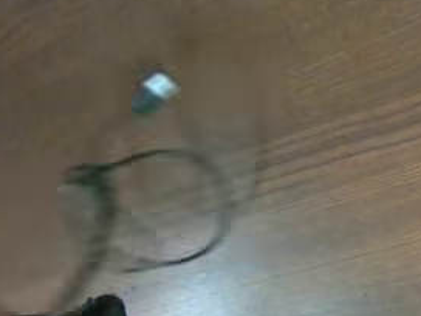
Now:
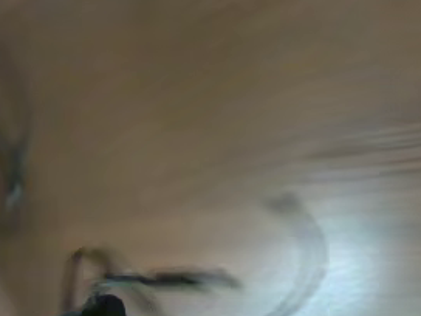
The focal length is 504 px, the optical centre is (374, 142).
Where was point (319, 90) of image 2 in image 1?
[122, 141]
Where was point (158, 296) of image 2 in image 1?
out of view
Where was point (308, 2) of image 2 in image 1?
[92, 54]
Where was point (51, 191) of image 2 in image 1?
out of view
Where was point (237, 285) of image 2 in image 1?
out of view
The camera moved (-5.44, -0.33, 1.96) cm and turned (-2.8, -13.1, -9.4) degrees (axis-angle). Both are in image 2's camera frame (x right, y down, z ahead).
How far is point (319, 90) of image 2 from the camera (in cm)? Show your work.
Same point in image 1: (122, 141)
Lens distortion: small
Corrected for the turn = (122, 141) rotated by (2.8, 13.1, 9.4) degrees = (257, 88)
Shift in x = 257 - 319 = -62 px
Pixels from centre = 257 - 374 = -117 px
Depth = (focal length * move right - pixels from centre * move ahead) / shift = (504 * (-5.44) - (-117) * 1.96) / (-62) = (-2741.76 - (-229.32)) / (-62) = -2512.44 / (-62) = 40.5 cm
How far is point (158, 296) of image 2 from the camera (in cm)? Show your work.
Same point in image 1: out of view, so can't triangulate
Depth: about 62.6 cm
